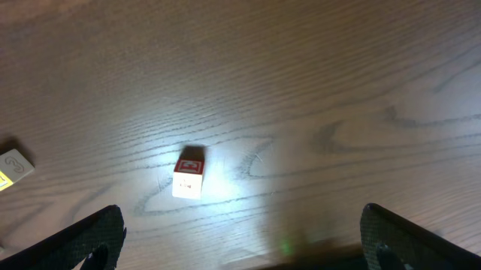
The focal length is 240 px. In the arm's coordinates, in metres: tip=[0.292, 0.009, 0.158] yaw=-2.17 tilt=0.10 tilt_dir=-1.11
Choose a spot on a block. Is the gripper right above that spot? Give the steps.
Block: pixel (189, 168)
Where the gripper would land: (231, 111)
Offset right in the picture ≈ -0.045 m
Offset up in the picture ≈ -0.057 m
Picture right, in the arm's axes = (cos(yaw), sin(yaw)) = (cos(-2.17), sin(-2.17)) = (-0.564, -0.826)
Picture up, in the arm's axes = (-sin(yaw), cos(yaw)) = (0.826, -0.564)
Move = offset right * picture right + offset up * picture up = -0.045 * (-0.564, -0.826) + (-0.057) * (0.826, -0.564) = (-0.022, 0.069) m
Goal = tip + move = (0.292, 0.009) + (-0.022, 0.069) = (0.270, 0.078) m
Distance to move = sqrt((-0.022)^2 + 0.069^2) = 0.072 m
Lined up (within 0.02 m)? 0.072 >= 0.02, so no
